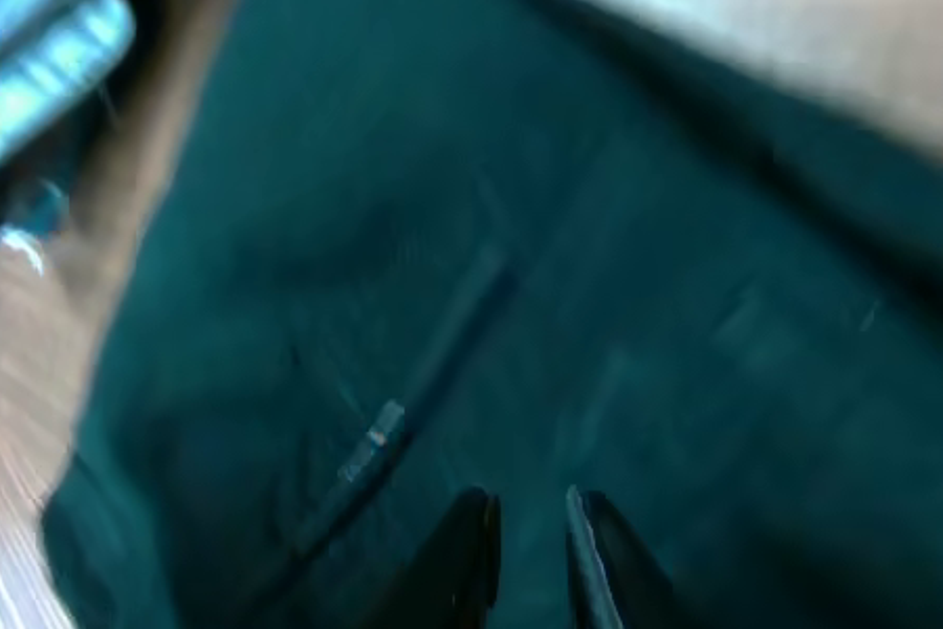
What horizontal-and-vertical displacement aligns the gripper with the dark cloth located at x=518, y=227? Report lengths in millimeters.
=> left by 4 mm, up by 5 mm
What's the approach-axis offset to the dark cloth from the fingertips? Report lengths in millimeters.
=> 101 mm
